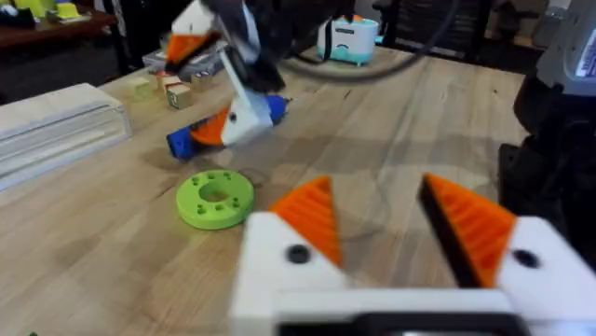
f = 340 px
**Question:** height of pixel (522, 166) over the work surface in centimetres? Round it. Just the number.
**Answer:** 5

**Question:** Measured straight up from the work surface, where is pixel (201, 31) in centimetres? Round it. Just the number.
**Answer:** 17

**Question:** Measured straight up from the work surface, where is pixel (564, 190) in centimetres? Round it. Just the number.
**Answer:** 4

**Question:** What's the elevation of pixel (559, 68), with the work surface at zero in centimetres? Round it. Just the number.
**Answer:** 17

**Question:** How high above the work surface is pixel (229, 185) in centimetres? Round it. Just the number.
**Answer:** 2

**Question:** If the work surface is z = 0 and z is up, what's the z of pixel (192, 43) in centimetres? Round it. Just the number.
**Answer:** 15

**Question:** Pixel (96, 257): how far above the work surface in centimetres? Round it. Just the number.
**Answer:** 0

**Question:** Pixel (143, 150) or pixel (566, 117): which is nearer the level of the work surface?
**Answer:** pixel (143, 150)

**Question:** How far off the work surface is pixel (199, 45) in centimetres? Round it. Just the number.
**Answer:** 15

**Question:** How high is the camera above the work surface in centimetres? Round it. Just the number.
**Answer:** 28

